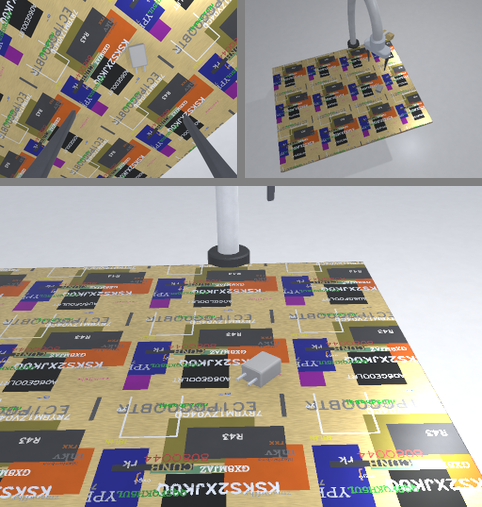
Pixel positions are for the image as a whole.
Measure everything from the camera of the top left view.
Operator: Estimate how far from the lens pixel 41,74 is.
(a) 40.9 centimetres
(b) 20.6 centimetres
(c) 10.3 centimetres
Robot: a
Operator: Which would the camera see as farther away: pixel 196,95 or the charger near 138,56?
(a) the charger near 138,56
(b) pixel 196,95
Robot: b
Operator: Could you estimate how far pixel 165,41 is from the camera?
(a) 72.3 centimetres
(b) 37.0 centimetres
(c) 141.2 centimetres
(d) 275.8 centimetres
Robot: b
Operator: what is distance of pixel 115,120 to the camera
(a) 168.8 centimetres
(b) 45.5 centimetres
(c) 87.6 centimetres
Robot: b
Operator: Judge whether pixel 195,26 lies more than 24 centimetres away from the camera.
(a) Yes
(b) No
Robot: a
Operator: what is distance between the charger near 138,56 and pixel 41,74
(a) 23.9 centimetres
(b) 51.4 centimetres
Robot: a
